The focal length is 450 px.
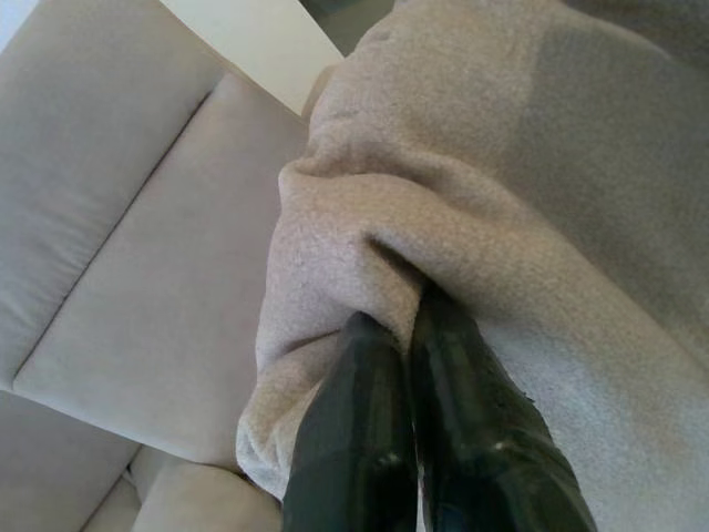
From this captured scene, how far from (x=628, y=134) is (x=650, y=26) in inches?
1.01

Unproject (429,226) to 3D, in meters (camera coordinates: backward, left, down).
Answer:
(-0.082, -0.013, -0.007)

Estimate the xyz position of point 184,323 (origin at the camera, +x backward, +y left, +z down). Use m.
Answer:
(-0.693, 0.267, 0.087)

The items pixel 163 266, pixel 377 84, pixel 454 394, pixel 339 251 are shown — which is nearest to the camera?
pixel 454 394

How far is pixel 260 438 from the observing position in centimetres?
10.5

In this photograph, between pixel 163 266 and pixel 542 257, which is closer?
pixel 542 257

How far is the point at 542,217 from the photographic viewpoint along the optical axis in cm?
9.5

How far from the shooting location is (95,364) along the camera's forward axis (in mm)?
668

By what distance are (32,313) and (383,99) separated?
27.68 inches

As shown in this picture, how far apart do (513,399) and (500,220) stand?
1.42 inches

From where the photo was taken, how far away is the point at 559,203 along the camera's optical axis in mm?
103

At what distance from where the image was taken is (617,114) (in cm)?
10.1

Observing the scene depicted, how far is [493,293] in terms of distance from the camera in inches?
3.35

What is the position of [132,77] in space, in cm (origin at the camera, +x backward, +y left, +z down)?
(-61.0, 30.6, -25.7)

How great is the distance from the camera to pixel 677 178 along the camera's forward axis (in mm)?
102

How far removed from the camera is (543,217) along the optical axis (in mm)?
96

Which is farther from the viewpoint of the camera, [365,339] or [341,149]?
[341,149]

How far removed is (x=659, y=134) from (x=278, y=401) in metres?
0.106

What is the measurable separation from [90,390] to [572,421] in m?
0.748

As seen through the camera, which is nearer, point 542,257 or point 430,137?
point 542,257

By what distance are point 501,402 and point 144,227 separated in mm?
685

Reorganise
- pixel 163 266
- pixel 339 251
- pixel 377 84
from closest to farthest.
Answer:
pixel 339 251
pixel 377 84
pixel 163 266

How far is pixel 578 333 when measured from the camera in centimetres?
8.3
